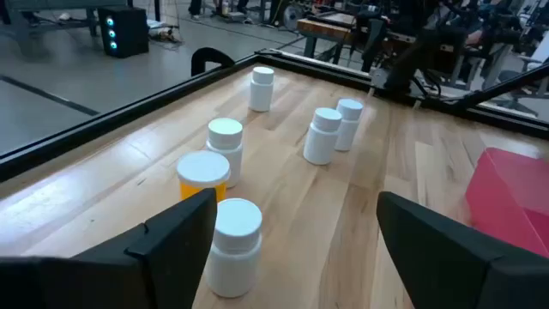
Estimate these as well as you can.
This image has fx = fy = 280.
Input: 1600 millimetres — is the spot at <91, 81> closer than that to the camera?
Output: no
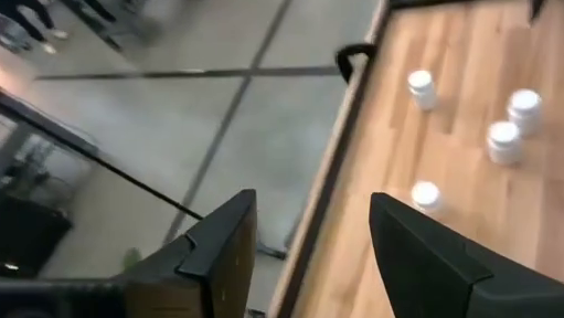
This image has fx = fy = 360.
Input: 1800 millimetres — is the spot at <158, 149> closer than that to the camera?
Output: no
